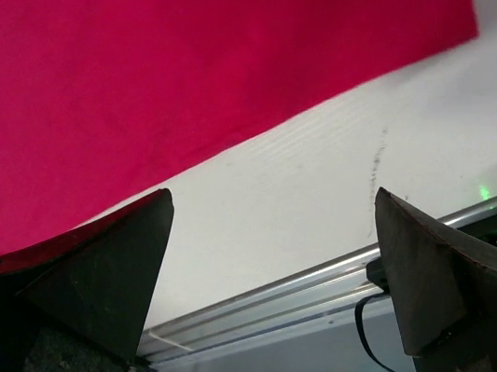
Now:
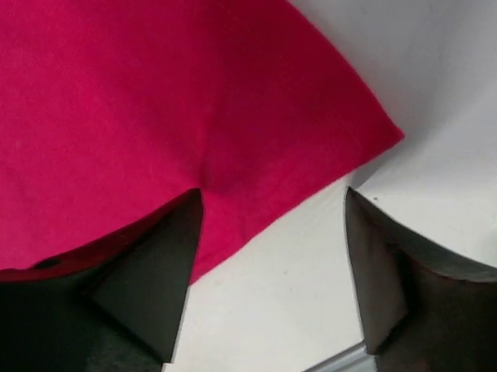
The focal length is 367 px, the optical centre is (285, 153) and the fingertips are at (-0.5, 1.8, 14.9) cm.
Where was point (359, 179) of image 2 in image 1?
[398, 80]
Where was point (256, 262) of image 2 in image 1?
[278, 148]
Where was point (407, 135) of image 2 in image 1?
[481, 35]
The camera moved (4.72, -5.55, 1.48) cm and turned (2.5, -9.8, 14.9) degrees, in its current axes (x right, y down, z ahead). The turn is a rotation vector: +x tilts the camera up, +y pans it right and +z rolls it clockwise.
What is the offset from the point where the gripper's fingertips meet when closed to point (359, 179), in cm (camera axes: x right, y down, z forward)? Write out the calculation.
Same point in image 1: (398, 80)
Lens distortion: small
Corrected for the turn = (398, 80) rotated by (-2.5, 9.8, -14.9) degrees = (446, 56)
Disparity in y = 56 - 179 = -123 px
Pixels from centre = 56 - 153 = -97 px
Depth = (focal length * move down - pixels from centre * move ahead) / disparity = (367 * (-5.55) - (-97) * 1.48) / (-123) = (-2036.85 - (-143.56)) / (-123) = -1893.29 / (-123) = 15.4 cm
Right of the camera = (x - centre x) * depth / focal length = (359 - 285) * 15.4 / 367 = 3.1 cm
Down from the camera = (y - centre y) * depth / focal length = (179 - 153) * 15.4 / 367 = 1.1 cm
Offset = (right, down, depth) - fingertips = (3.1, 1.1, 15.4) - (-0.5, 1.8, 14.9) = (3.6, -0.7, 0.5) cm
Would the fingertips close on that exact spot? maybe
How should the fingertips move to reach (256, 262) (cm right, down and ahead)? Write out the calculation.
Same point in image 1: (278, 148)
Lens distortion: small
Corrected for the turn = (278, 148) rotated by (-2.5, 9.8, -14.9) degrees = (342, 158)
Disparity in y = 158 - 262 = -104 px
Pixels from centre = 158 - 153 = 5 px
Depth = (focal length * move down - pixels from centre * move ahead) / disparity = (367 * (-5.55) - 5 * 1.48) / (-104) = (-2036.85 - 7.4) / (-104) = -2044.25 / (-104) = 19.7 cm
Right of the camera = (x - centre x) * depth / focal length = (256 - 285) * 19.7 / 367 = -1.6 cm
Down from the camera = (y - centre y) * depth / focal length = (262 - 153) * 19.7 / 367 = 5.9 cm
Offset = (right, down, depth) - fingertips = (-1.6, 5.9, 19.7) - (-0.5, 1.8, 14.9) = (-1.1, 4.1, 4.8) cm
Would the fingertips close on that exact spot? no
